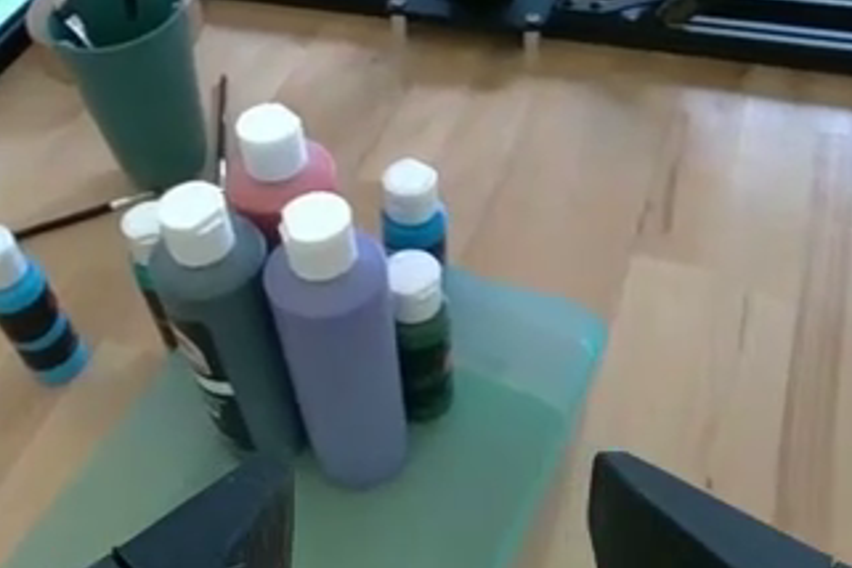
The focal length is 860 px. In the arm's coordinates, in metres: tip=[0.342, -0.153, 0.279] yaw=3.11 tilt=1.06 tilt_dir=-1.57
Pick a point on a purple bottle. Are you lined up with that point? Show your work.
Purple bottle: at (327, 272)
Spot straight below the gripper: below the image
Error right in the image ≈ -0.031 m
Error up in the image ≈ 0.176 m
Image right, in the arm's axes = (cos(yaw), sin(yaw)) = (cos(3.11), sin(3.11)) = (-1.000, 0.032)
Image up, in the arm's axes = (-sin(yaw), cos(yaw)) = (-0.032, -1.000)
Move = error right * image right + error up * image up = -0.031 * (-1.000, 0.032) + 0.176 * (-0.032, -1.000) = (0.025, -0.177) m
Target = tip + move = (0.342, -0.153) + (0.025, -0.177) = (0.367, -0.330) m
Length of the move = sqrt(0.025^2 + (-0.177)^2) = 0.179 m
Lined up (within 0.02 m)? 0.179 >= 0.02, so no
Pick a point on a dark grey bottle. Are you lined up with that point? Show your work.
Dark grey bottle: at (208, 258)
Spot straight below the gripper: below the image
Error right in the image ≈ -0.078 m
Error up in the image ≈ 0.187 m
Image right, in the arm's axes = (cos(yaw), sin(yaw)) = (cos(3.11), sin(3.11)) = (-1.000, 0.032)
Image up, in the arm's axes = (-sin(yaw), cos(yaw)) = (-0.032, -1.000)
Move = error right * image right + error up * image up = -0.078 * (-1.000, 0.032) + 0.187 * (-0.032, -1.000) = (0.072, -0.189) m
Target = tip + move = (0.342, -0.153) + (0.072, -0.189) = (0.414, -0.342) m
Length of the move = sqrt(0.072^2 + (-0.189)^2) = 0.202 m
Lined up (within 0.02 m)? 0.202 >= 0.02, so no
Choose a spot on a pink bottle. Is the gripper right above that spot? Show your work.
Pink bottle: at (285, 165)
Spot straight below the gripper: below the image
Error right in the image ≈ -0.049 m
Error up in the image ≈ 0.236 m
Image right, in the arm's axes = (cos(yaw), sin(yaw)) = (cos(3.11), sin(3.11)) = (-1.000, 0.032)
Image up, in the arm's axes = (-sin(yaw), cos(yaw)) = (-0.032, -1.000)
Move = error right * image right + error up * image up = -0.049 * (-1.000, 0.032) + 0.236 * (-0.032, -1.000) = (0.041, -0.238) m
Target = tip + move = (0.342, -0.153) + (0.041, -0.238) = (0.383, -0.391) m
Length of the move = sqrt(0.041^2 + (-0.238)^2) = 0.242 m
Lined up (within 0.02 m)? 0.242 >= 0.02, so no
